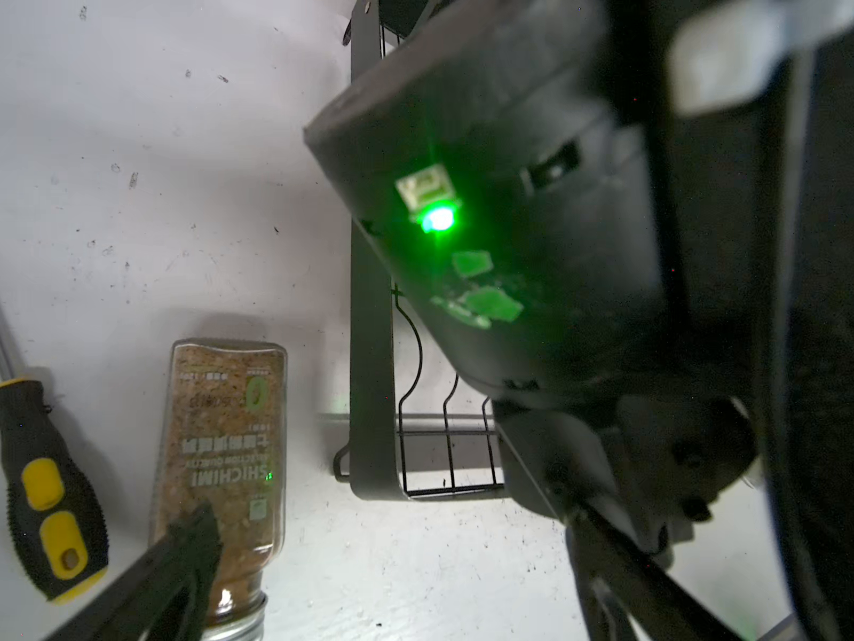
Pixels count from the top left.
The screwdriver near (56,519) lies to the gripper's left.
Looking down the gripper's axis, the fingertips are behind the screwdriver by 3.0 cm.
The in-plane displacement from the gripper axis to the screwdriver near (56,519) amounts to 12.7 cm left and 4.0 cm down.
